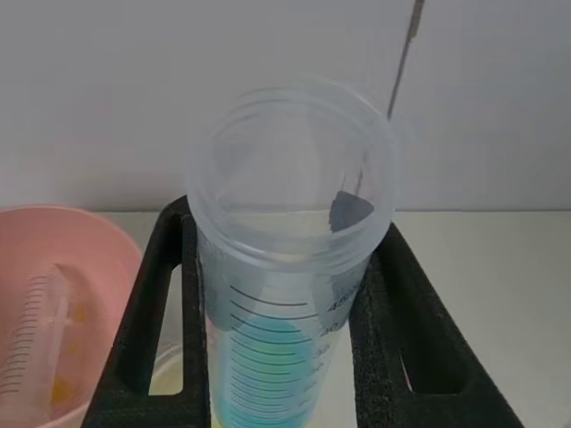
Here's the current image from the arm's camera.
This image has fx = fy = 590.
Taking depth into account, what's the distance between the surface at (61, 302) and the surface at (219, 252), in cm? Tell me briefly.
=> Around 29.2 cm.
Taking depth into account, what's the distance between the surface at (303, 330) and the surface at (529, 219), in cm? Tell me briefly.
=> Around 41.6 cm.
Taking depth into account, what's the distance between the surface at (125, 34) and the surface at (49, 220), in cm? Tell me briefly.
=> Around 12.2 cm.
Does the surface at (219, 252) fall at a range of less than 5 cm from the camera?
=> No.
